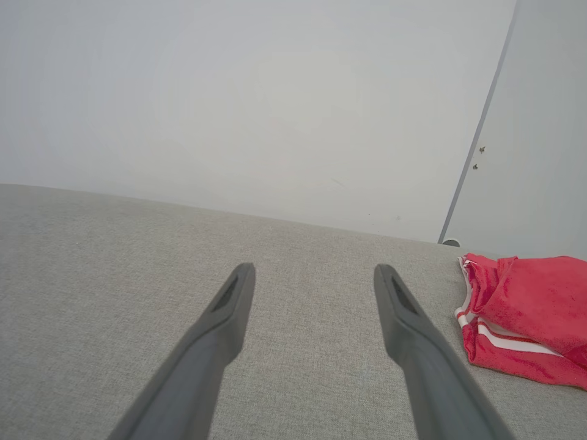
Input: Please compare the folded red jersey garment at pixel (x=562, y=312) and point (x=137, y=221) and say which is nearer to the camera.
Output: folded red jersey garment at pixel (x=562, y=312)
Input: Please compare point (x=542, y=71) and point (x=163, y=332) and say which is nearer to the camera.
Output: point (x=163, y=332)
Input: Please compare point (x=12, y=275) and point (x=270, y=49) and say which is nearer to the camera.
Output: point (x=12, y=275)
